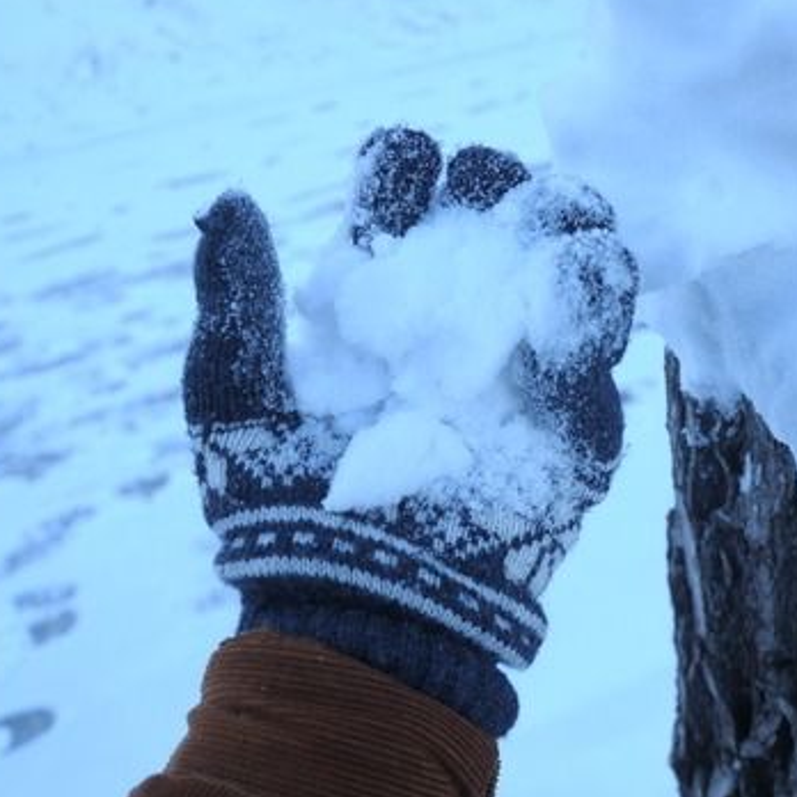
How long does the glove thumb measure from end to end? Answer in a sentence. Answer: The object referred to as the glove thumb is roughly 7.4 cm long.
Please tell me how long the glove fingertip located at (392, 182) is. Answer in a sentence. Answer: A ruler laid along the glove fingertip located at (392, 182) would read about 4.2 cm.
Please check if the glove thumb's width goes beyond 4 cm. (Y/N) Answer: N.
Wider than 6 cm? I mean the glove fingertip located at (392, 182). (Y/N) Answer: N.
